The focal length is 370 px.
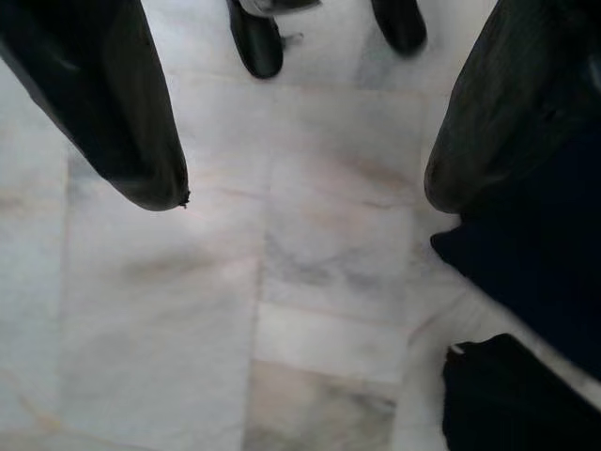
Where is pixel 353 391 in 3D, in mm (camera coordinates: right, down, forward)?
(101, 296, 695)

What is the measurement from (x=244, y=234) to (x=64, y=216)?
28.5 cm

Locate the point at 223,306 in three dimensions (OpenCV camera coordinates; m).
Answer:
(-0.130, 0.125, 0.635)

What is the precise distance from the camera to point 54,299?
1.954 feet

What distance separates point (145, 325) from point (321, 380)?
0.325 m

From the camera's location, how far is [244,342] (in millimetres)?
648

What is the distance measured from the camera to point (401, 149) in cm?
64.4

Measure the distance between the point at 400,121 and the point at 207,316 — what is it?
18.44 inches

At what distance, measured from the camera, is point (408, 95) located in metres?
0.636

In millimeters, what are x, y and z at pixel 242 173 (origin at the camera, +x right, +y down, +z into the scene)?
(-94, -99, 615)

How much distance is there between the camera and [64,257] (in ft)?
1.937

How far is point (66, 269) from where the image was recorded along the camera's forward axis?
593 mm

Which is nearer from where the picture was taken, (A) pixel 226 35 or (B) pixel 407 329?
(A) pixel 226 35

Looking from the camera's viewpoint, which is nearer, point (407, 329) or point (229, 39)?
point (229, 39)

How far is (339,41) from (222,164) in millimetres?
282

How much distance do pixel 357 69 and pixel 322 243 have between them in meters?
0.299

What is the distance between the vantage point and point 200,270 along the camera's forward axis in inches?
24.47

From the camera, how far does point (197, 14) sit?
0.559 metres

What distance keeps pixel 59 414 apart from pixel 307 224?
52.1cm

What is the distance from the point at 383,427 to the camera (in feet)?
2.368
